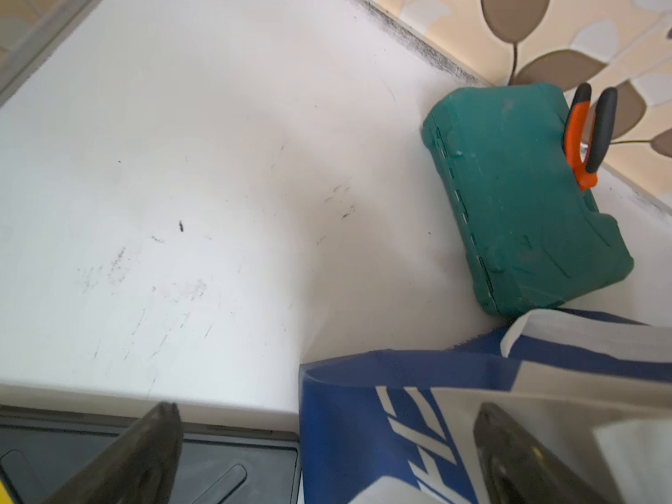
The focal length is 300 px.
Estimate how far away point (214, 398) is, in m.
0.26
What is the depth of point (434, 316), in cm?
32.9
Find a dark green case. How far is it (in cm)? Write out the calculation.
Pixel: (545, 247)
Edge pixels: (478, 88), (564, 301)
Size in the image = sqrt((564 - 478)**2 + (301 - 88)**2) = 230 px
Physical size ~ 23.5 cm
Distance from the camera = focal length * physical size / size in the image = 300 * 23.5 / 230 = 30.7 cm
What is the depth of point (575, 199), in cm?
34.5
